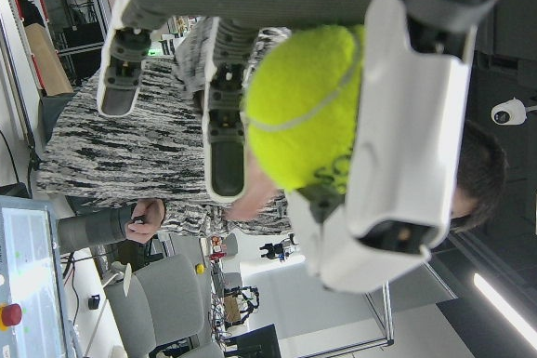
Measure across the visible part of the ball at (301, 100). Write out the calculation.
True size ≈ 4.2 cm
Endpoints: (297, 187), (306, 30)
Apparent size = √((306 − 297)² + (187 − 30)²) = 157 px
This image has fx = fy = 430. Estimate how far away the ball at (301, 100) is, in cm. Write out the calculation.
Distance = focal length × true size ÷ apparent size = 430 × 4.2 ÷ 157 = 11.5 cm
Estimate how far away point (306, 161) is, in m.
0.112
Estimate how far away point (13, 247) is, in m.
0.669
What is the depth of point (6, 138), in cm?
89.7
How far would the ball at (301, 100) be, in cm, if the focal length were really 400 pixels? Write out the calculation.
Distance = focal length × true size ÷ apparent size = 400 × 4.2 ÷ 157 = 10.7 cm
